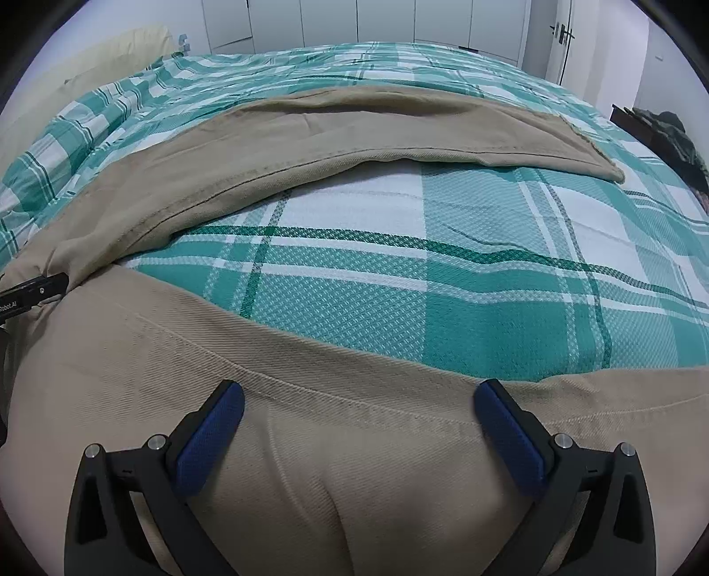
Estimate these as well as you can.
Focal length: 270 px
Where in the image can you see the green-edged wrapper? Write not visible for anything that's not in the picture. not visible
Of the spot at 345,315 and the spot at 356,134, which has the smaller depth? The spot at 345,315.
